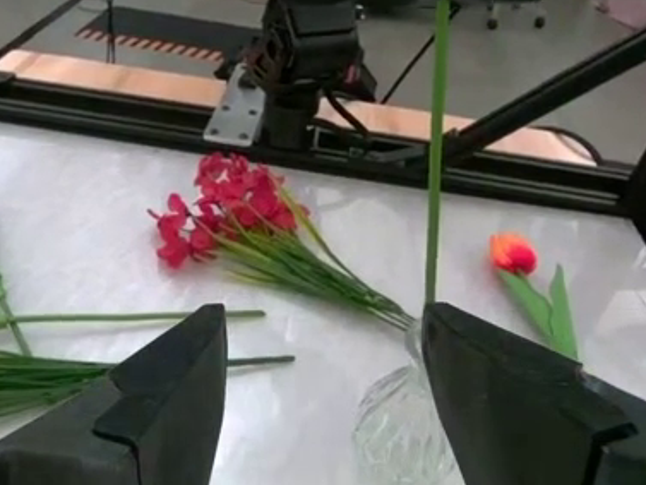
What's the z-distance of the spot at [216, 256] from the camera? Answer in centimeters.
44.9 cm or so.

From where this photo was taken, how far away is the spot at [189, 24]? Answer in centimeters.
Maybe 306.2 cm.

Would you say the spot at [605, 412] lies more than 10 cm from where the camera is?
no

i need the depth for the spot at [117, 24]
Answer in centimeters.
The depth is 293.4 cm.

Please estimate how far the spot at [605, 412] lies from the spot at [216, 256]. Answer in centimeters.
40.0 cm

